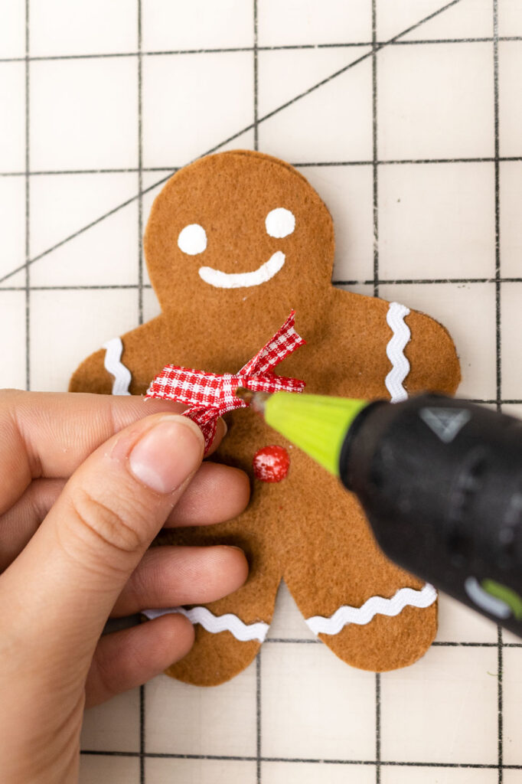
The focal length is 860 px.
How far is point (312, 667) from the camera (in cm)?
20.8
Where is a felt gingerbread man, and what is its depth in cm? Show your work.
Location: (349, 351)
Edge pixels: (223, 155), (345, 660)
Size in the image = sqrt((345 - 223)^2 + (660 - 155)^2) = 520 px
True size ≈ 12.2 cm
Distance = focal length * true size / size in the image = 860 * 12.2 / 520 = 20.2 cm
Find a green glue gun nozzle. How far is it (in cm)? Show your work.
Location: (311, 423)
Edge pixels: (252, 398), (345, 436)
Size in the image = sqrt((345 - 252)^2 + (436 - 398)^2) = 100 px
True size ≈ 1.7 cm
Distance = focal length * true size / size in the image = 860 * 1.7 / 100 = 14.6 cm
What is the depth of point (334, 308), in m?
0.20
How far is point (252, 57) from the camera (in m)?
0.21
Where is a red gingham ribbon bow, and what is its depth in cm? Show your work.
Location: (226, 384)
Edge pixels: (147, 396), (305, 341)
Size in the image = sqrt((305 - 147)^2 + (396 - 341)^2) = 167 px
True size ≈ 3.6 cm
Distance = focal length * true size / size in the image = 860 * 3.6 / 167 = 18.5 cm
